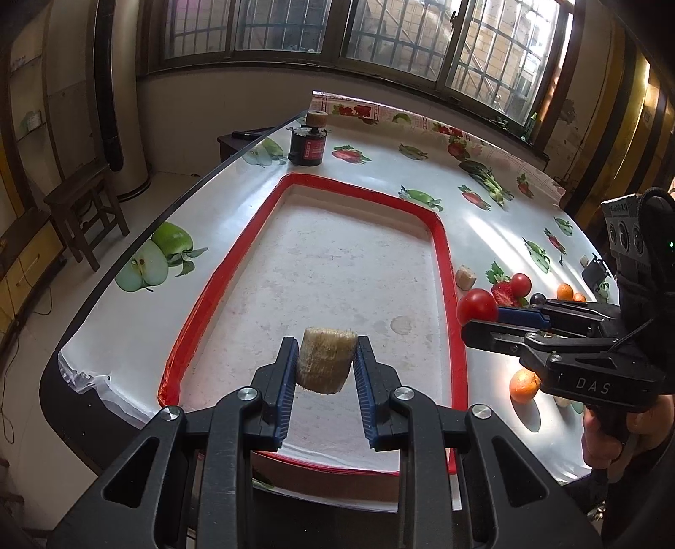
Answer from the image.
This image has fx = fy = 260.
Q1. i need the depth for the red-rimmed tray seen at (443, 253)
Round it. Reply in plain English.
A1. About 11 in.

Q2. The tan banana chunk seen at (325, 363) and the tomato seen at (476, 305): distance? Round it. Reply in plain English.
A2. About 4 in.

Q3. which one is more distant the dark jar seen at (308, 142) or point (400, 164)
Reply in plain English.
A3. point (400, 164)

